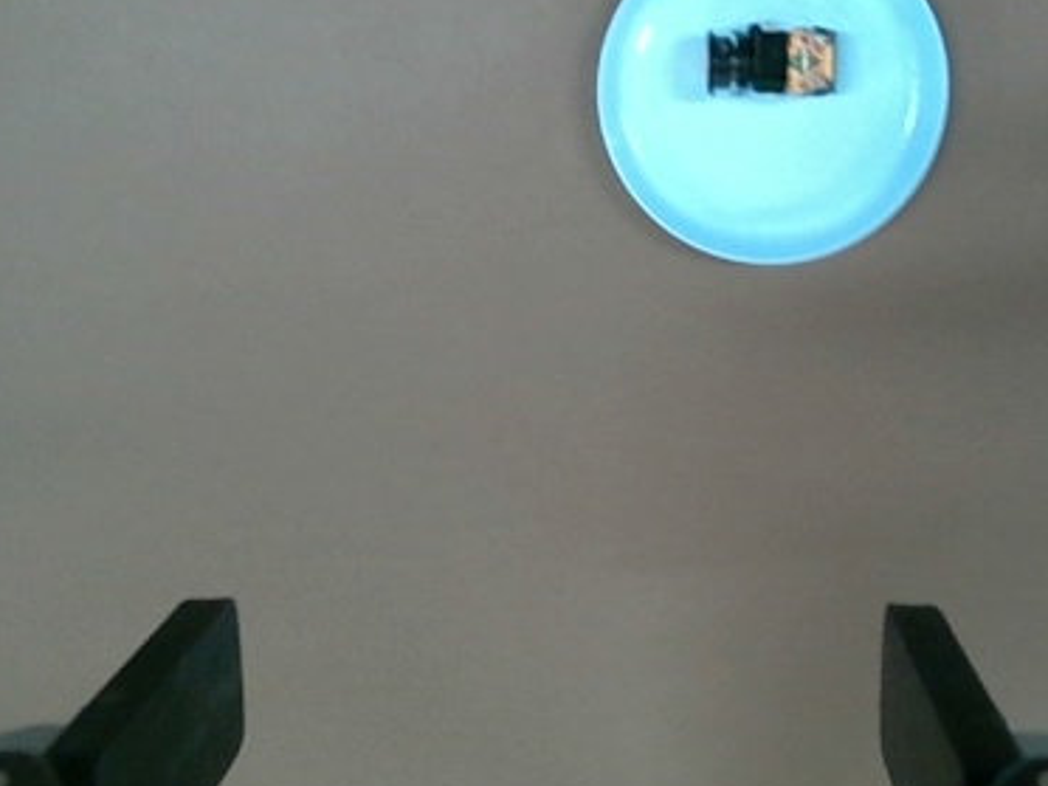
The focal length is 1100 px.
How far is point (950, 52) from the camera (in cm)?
59.4
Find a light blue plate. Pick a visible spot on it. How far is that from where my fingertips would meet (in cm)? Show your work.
Where the fingertips would meet: at (563, 664), depth ~ 16.4 cm
Light blue plate: at (750, 176), depth ~ 60.5 cm
Forward = object depth - fingertip depth = 60.5 - 16.4 = 44.1 cm
Right of the fingertips ~ 7.6 cm
Down from the fingertips ~ -10.4 cm
Total distance = sqrt(forward**2 + right**2 + down**2) = sqrt(44.1**2 + 7.6**2 + (-10.4)**2) = 45.9 cm
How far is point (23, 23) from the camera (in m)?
0.618
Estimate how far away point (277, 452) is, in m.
0.656
